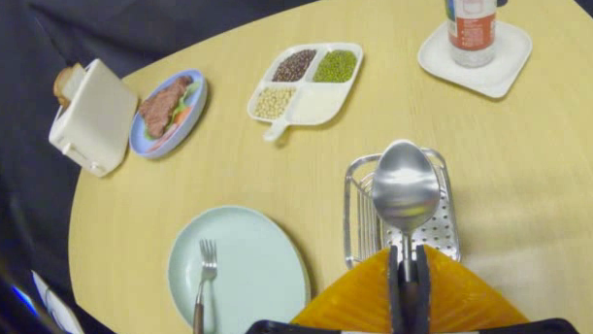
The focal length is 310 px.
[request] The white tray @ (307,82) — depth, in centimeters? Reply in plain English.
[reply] The estimated depth of the white tray @ (307,82) from the camera is 43.0 cm.
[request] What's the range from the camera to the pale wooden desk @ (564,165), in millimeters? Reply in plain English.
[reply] The distance from the camera to the pale wooden desk @ (564,165) is 227 mm.
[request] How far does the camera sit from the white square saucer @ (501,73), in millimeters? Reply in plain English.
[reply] The white square saucer @ (501,73) lies at roughly 302 mm from the camera.
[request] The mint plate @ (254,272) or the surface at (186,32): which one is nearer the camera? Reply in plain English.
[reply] Weighing the mint plate @ (254,272) against the surface at (186,32) for camera distance, the nearer is the mint plate @ (254,272).
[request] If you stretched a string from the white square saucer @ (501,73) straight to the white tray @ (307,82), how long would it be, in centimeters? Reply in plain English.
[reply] The vector from the white square saucer @ (501,73) to the white tray @ (307,82) has a length of 26.4 cm.
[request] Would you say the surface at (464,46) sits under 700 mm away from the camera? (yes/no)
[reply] Yes
